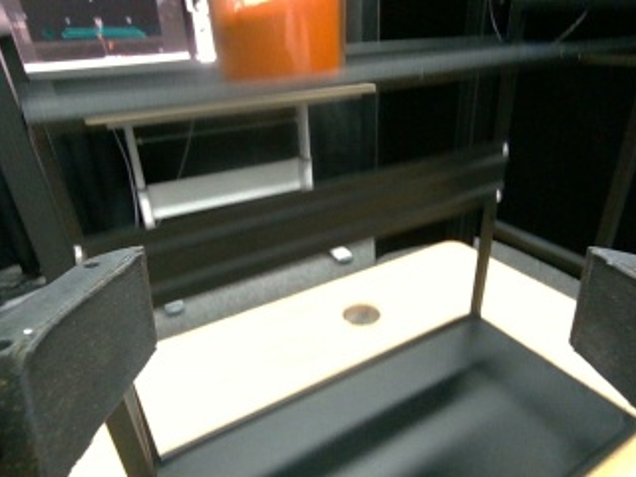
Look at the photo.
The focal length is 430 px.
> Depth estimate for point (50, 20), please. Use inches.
62.6in
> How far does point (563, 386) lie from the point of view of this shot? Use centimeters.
35.0cm
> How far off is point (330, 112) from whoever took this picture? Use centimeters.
202.4cm
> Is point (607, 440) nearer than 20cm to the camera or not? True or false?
False
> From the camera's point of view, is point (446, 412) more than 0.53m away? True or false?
False
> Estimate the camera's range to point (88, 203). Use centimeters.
204.6cm
